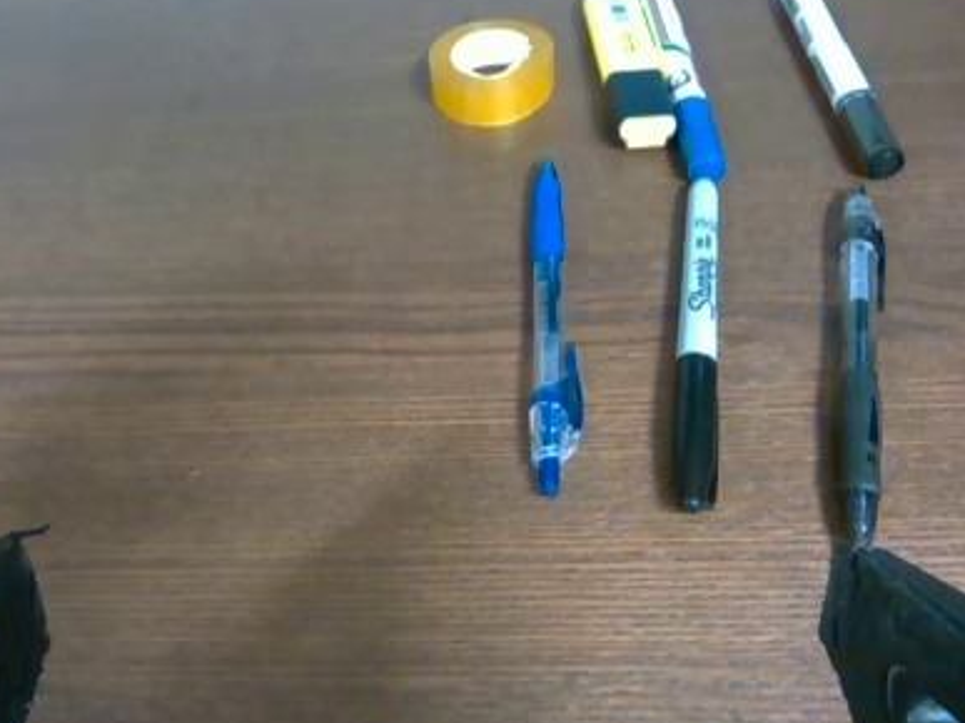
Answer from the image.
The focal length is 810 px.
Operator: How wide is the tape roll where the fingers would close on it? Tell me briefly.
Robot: About 5cm across.
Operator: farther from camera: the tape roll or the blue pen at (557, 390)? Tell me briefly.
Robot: The tape roll, by depth.
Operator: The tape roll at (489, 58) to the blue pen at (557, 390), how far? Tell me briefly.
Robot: About 17cm apart.
